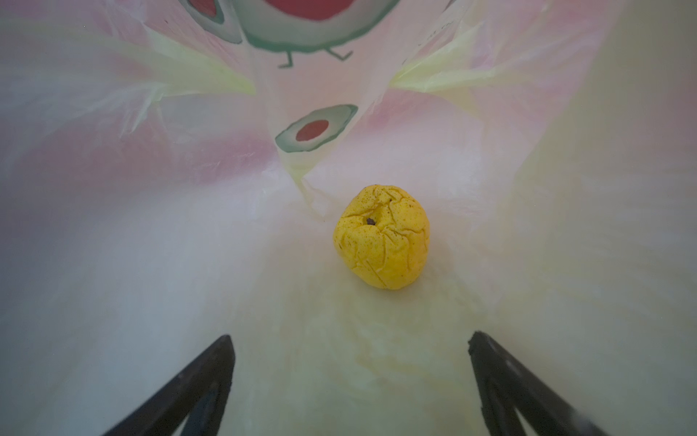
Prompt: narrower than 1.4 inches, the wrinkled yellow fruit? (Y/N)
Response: N

